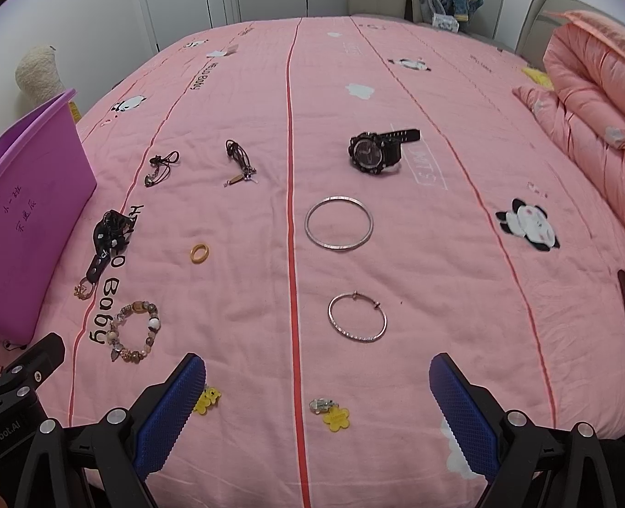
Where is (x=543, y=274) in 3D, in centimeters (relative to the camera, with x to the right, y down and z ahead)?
(28.2, 1.6, 25.9)

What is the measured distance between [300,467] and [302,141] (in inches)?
15.46

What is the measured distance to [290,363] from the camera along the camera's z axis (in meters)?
0.22

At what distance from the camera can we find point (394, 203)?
0.32 metres

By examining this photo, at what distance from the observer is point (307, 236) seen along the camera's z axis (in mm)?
292

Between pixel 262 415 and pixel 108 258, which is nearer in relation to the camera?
pixel 262 415

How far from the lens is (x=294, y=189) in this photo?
0.33 m

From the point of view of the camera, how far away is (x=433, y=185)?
1.099 feet

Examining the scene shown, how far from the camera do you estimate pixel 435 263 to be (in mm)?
270

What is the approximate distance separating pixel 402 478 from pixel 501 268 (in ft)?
0.78

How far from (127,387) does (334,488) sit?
203 mm

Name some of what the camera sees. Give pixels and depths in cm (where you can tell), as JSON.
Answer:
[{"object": "black watch", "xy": [374, 151], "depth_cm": 33.0}, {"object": "folded pink quilt", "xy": [613, 124]}, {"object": "thin silver bangle", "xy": [357, 322]}, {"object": "large silver bangle", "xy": [338, 230]}]

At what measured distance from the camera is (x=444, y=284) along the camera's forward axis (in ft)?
0.84

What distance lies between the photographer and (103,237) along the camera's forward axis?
293mm

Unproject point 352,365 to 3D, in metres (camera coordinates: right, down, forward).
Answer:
(0.033, 0.090, 0.215)

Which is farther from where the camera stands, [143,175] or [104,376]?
[143,175]

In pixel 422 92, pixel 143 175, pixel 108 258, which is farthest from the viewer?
pixel 422 92

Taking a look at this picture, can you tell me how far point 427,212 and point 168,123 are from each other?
1.581 ft
